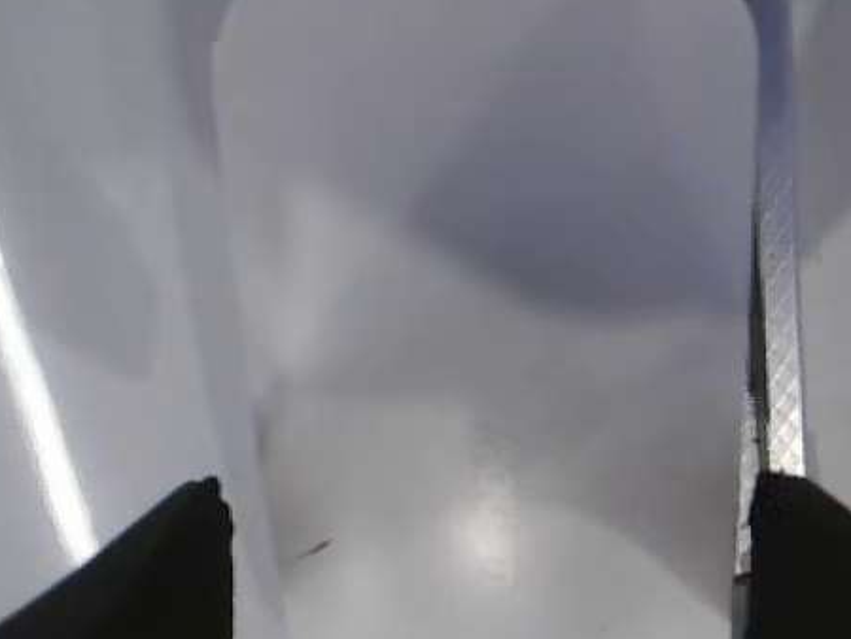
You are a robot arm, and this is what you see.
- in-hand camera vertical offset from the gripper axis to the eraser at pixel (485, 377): Up by 2 centimeters
